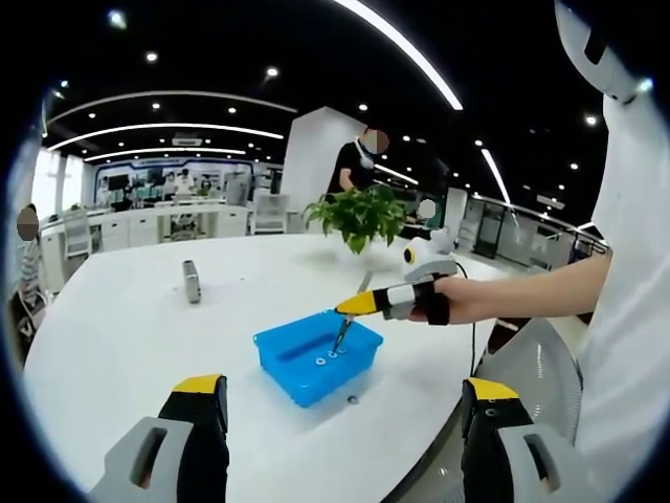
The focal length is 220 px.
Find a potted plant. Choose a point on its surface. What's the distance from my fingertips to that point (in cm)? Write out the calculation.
Where the fingertips would meet: pixel (353, 376), depth ≈ 11.6 cm
Potted plant: pixel (361, 215), depth ≈ 72.7 cm
Ahead = object depth − fingertip depth = 72.7 − 11.6 = 61.1 cm
Right of the fingertips ≈ 4.4 cm
Down from the fingertips ≈ -25.3 cm
Distance = √(ahead² + right² + down²) = √(61.1² + 4.4² + (-25.3)²) = 66.3 cm
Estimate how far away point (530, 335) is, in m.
0.28
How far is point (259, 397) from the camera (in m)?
0.24
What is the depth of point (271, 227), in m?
2.84
